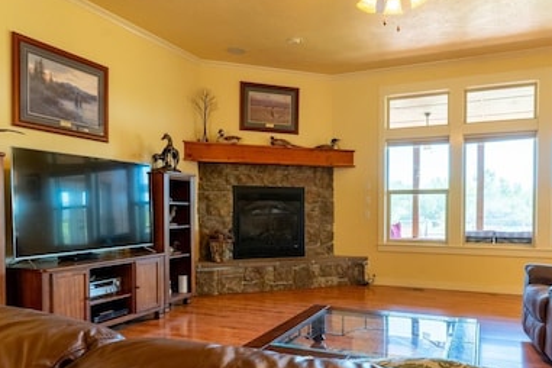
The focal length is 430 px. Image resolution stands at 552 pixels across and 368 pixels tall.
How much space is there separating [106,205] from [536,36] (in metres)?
4.75

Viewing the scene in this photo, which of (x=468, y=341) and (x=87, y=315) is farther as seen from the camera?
(x=87, y=315)

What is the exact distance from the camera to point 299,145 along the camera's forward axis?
5853mm

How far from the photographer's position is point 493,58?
5.15 meters

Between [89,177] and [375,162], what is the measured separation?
3.58 m

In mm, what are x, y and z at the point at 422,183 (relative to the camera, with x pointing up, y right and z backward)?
(-4, 1937, -5538)

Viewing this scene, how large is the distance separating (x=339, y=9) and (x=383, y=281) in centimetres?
340

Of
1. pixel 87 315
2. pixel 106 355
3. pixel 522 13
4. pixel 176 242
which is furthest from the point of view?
pixel 176 242

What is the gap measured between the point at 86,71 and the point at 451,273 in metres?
4.64

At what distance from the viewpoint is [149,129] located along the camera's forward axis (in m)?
4.86

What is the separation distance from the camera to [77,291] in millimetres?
3317

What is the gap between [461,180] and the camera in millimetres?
5250

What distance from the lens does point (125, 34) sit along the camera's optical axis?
15.0 feet

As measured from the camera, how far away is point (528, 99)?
16.6 feet

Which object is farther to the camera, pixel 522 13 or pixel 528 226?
pixel 528 226

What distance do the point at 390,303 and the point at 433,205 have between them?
165cm

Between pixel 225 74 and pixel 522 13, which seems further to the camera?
pixel 225 74

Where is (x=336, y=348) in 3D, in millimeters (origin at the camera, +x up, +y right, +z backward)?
(-1022, 379, -2540)

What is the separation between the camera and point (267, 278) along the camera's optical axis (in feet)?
17.3

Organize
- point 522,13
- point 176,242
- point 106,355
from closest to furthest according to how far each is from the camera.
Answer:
point 106,355
point 522,13
point 176,242

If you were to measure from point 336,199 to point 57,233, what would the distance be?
3.60m

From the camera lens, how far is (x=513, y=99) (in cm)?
513

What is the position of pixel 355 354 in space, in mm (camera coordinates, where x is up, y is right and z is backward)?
(-887, 416, -2124)
